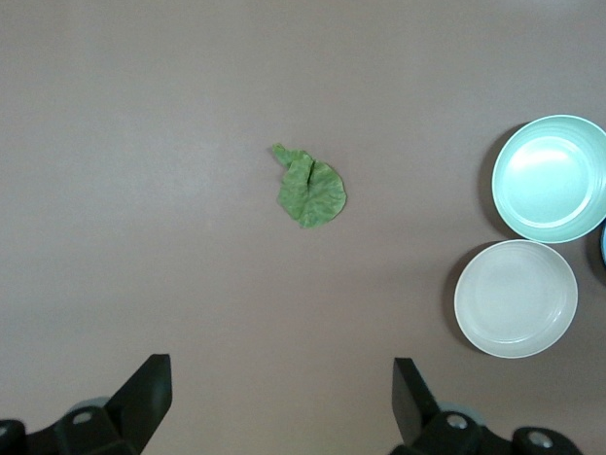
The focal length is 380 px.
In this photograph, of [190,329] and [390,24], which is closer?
[390,24]

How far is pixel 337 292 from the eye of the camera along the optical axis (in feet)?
2.069

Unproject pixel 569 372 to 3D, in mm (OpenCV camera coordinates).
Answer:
(458, 250, 634)

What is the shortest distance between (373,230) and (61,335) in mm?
565

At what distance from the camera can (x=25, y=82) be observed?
60.9cm

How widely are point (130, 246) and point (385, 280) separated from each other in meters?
0.430

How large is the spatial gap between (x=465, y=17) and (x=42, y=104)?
2.252 feet

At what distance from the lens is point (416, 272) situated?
62.4cm

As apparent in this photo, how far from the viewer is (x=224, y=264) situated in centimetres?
63.1

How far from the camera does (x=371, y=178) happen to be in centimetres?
61.1

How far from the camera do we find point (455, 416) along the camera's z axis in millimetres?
109

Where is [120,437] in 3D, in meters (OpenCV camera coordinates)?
(-0.053, 0.061, 0.108)

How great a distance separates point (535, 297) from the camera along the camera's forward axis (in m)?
0.616

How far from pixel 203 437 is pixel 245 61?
64.3 centimetres

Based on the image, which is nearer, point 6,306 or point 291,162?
point 291,162

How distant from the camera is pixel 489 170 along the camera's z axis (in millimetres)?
606

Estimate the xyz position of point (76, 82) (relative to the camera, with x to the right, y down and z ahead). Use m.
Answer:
(-0.364, -0.233, 0.607)

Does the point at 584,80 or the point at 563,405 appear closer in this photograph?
the point at 584,80

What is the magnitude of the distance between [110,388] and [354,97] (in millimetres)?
648

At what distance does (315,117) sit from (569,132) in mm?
401

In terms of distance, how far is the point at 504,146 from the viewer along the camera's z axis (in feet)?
1.900
